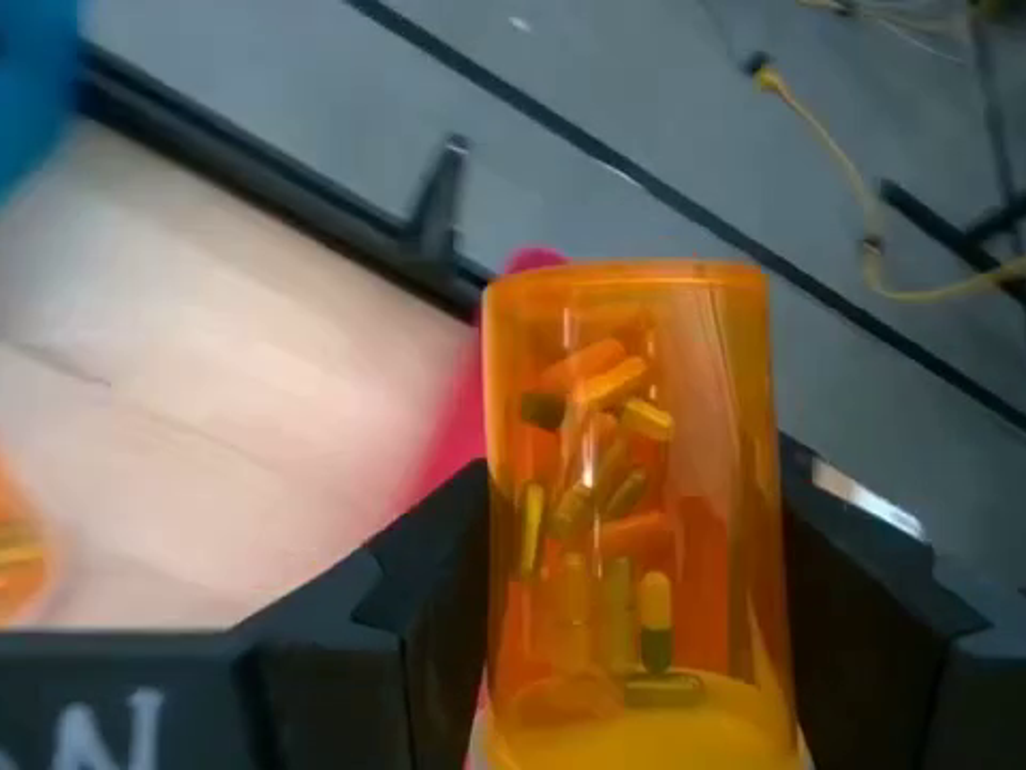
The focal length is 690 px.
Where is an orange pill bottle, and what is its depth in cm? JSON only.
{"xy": [625, 493], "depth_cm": 8.0}
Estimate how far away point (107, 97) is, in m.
0.274
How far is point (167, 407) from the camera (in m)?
0.251
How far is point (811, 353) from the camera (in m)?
1.892
